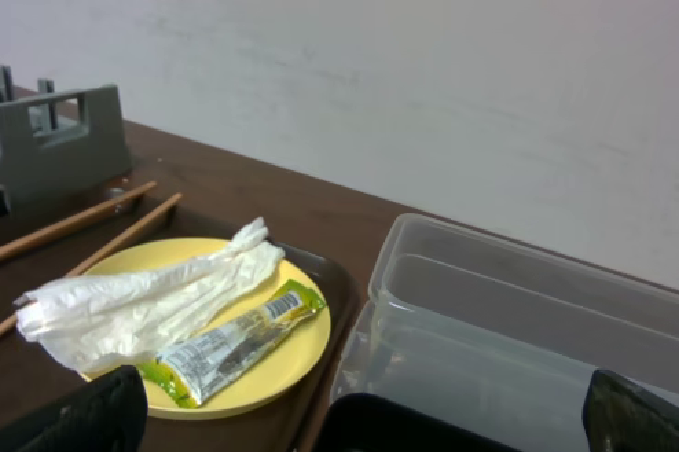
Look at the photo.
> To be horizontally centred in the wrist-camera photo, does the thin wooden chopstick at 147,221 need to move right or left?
right
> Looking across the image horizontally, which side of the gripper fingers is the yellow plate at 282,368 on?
left
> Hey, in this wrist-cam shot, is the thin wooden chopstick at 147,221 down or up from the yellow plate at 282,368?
up
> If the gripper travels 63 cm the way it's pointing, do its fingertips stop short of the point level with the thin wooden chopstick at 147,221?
No
